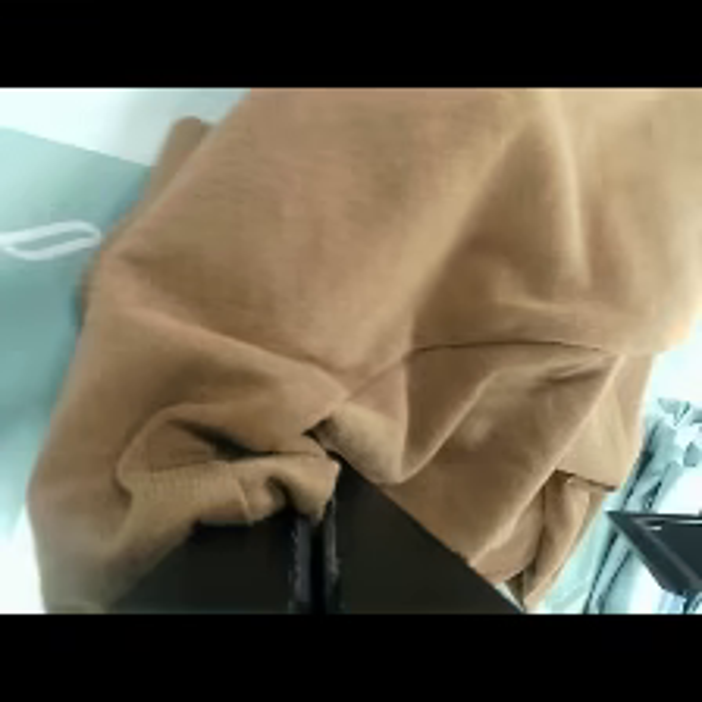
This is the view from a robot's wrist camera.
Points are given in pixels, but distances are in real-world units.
How much distance lies between the spot at pixel (86, 202) and the spot at pixel (54, 148), point to point? No need to be exact. Write numbers in words.
Answer:
Thirteen millimetres
Range to the spot at pixel (54, 148)? No need to be exact. Write numbers in words.
Answer:
One hundred fifty millimetres
What distance is the spot at pixel (73, 224) from the camera at? No need to be exact. Write numbers in words.
Answer:
One hundred fifty-eight millimetres
What's the distance to the spot at pixel (61, 133) from the camera position? No need to be exact. Write numbers in words.
Answer:
One hundred fifty millimetres
